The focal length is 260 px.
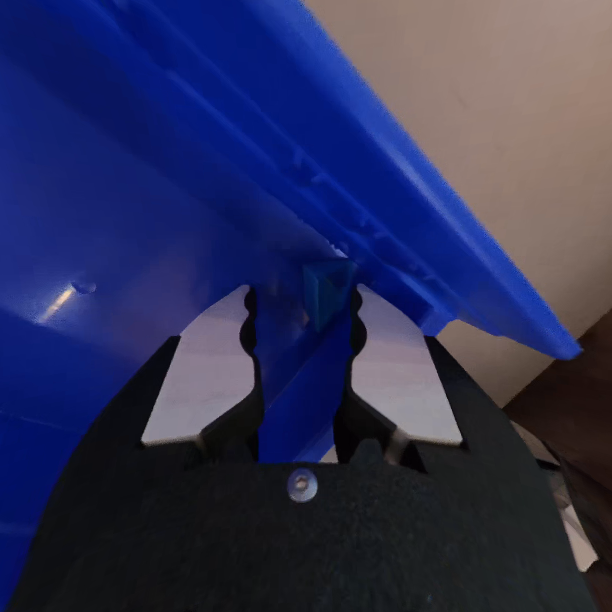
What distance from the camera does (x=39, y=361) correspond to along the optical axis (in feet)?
0.451

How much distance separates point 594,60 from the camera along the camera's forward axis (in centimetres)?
14.3

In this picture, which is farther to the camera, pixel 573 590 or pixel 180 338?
pixel 180 338

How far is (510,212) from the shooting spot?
170 mm

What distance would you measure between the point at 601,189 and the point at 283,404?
0.266 meters

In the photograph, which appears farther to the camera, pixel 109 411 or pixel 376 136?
pixel 109 411

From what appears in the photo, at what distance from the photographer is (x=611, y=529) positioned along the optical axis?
0.239 meters

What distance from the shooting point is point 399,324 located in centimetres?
9.7

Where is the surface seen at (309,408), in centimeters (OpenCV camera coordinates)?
(0.2, 6.1, 15.4)

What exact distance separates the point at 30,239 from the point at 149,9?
0.390 ft

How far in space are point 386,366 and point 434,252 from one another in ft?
0.118

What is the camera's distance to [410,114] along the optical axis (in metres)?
0.133

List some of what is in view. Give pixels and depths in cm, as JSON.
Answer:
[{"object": "small blue block", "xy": [328, 291], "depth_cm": 13.6}, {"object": "blue bin", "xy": [165, 165], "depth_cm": 11.7}]

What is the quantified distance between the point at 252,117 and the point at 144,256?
9.6 centimetres

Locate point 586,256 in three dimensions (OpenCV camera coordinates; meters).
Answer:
(0.220, -0.039, 0.201)

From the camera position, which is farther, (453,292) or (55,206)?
(55,206)

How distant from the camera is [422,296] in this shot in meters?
0.117

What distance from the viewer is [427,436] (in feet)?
0.199
